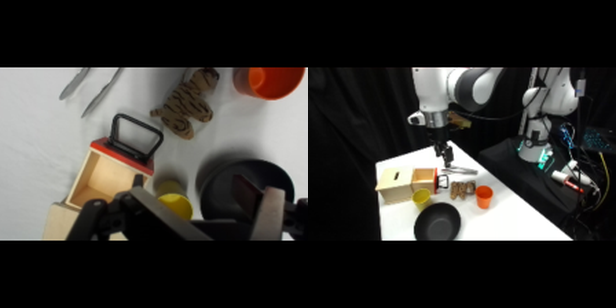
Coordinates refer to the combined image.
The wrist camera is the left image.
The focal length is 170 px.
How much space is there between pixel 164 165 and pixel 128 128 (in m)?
0.114

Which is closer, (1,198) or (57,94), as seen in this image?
(57,94)

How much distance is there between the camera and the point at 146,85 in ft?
1.083

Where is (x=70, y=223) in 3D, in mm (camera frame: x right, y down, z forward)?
(-158, 127, 313)

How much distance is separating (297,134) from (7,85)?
60.5cm

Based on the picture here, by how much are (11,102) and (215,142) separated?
438 millimetres

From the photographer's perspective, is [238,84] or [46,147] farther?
[46,147]

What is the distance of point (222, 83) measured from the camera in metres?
0.324

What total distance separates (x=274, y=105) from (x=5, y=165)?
23.86 inches

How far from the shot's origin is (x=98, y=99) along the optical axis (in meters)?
0.328

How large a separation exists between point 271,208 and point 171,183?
0.900 ft

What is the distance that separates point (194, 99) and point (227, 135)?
5.17 inches

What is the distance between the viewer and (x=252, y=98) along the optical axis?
12.99 inches

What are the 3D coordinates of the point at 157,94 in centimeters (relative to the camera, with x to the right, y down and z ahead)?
(0.6, -12.5, 33.4)

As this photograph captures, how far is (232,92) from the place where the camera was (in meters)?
0.328

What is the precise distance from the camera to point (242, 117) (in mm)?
341

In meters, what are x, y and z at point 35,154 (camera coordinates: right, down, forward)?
(-0.273, -0.003, 0.379)

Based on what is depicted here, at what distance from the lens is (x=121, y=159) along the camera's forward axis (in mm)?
284

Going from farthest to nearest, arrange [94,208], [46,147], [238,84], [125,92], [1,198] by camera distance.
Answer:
1. [1,198]
2. [46,147]
3. [125,92]
4. [238,84]
5. [94,208]

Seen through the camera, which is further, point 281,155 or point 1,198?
point 1,198

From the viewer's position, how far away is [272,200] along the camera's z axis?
95 mm

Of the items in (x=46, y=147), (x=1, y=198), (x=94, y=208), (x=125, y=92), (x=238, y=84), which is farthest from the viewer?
(x=1, y=198)

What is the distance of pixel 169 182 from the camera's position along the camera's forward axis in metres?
0.370
